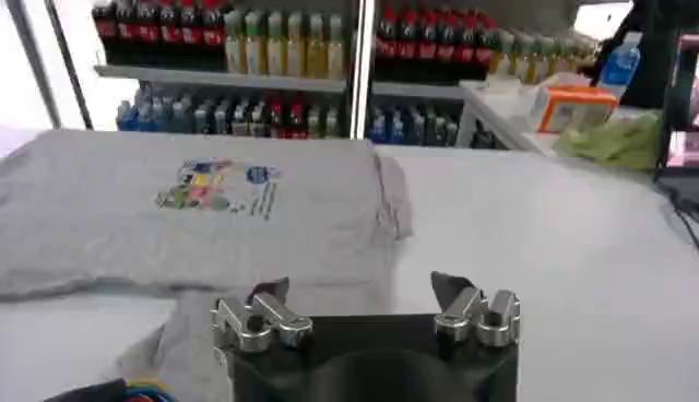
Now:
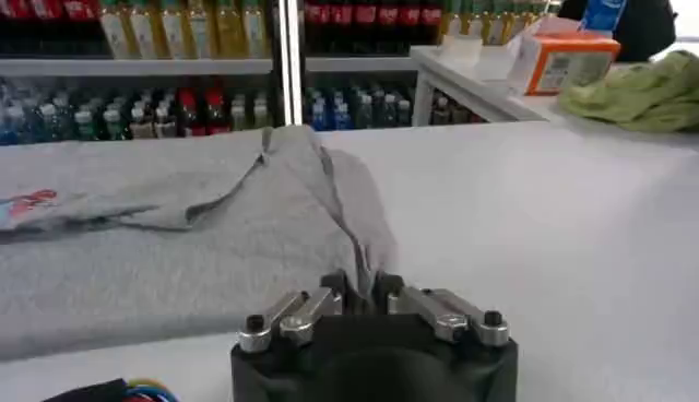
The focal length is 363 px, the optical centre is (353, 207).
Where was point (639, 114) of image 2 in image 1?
[612, 155]
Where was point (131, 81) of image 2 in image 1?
[236, 90]
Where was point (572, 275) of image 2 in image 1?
[500, 237]
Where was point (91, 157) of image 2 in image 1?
[243, 145]
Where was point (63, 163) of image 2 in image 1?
[229, 147]
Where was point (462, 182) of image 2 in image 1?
[457, 185]
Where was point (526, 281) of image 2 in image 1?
[472, 235]
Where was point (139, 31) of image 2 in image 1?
[250, 53]
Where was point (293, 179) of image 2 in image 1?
[354, 170]
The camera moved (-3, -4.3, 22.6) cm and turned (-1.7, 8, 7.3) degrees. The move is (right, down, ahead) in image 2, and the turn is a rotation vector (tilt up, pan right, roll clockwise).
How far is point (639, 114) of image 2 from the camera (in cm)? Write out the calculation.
Match in image 1: (612, 155)
Lens distortion: small
With the camera's turn undone = (612, 155) rotated by (1.7, -8, -7.3) degrees = (535, 122)
Parallax in x = 535 - 639 = -104 px
Pixels from centre = 535 - 353 = 182 px
Depth = (focal length × move right - pixels from centre × move ahead) / parallax = (363 × (-3) - 182 × 22.6) / (-104) = (-1089 - 4113.2) / (-104) = -5202.2 / (-104) = 50.0 cm
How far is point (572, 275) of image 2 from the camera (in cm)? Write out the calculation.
Match in image 1: (500, 237)
Lens distortion: small
With the camera's turn undone = (500, 237) rotated by (1.7, -8, -7.3) degrees = (446, 210)
Parallax in x = 446 - 572 = -126 px
Pixels from centre = 446 - 353 = 93 px
Depth = (focal length × move right - pixels from centre × move ahead) / parallax = (363 × (-3) - 93 × 22.6) / (-126) = (-1089 - 2101.8) / (-126) = -3190.8 / (-126) = 25.3 cm
